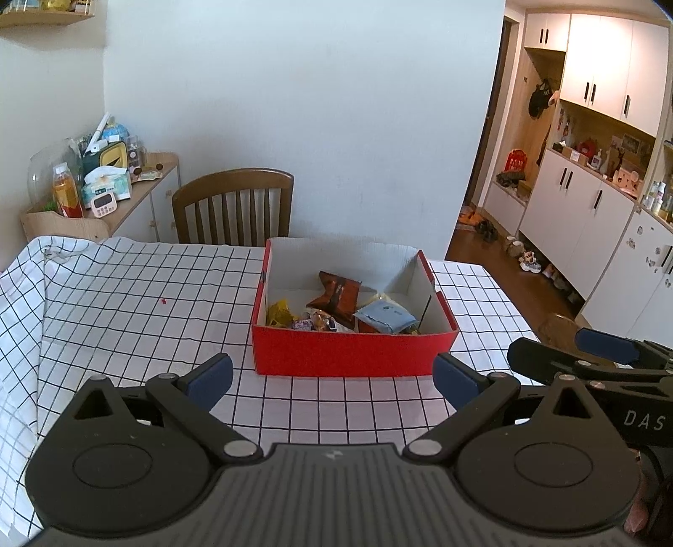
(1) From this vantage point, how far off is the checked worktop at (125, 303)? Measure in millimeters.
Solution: 507 mm
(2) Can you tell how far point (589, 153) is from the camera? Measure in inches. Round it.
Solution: 68 in
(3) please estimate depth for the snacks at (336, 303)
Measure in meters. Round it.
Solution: 0.53 m
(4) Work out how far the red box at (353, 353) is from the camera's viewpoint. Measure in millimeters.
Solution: 410 mm
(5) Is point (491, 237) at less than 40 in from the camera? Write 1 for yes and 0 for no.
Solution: 0
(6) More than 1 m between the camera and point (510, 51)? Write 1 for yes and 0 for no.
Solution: 1
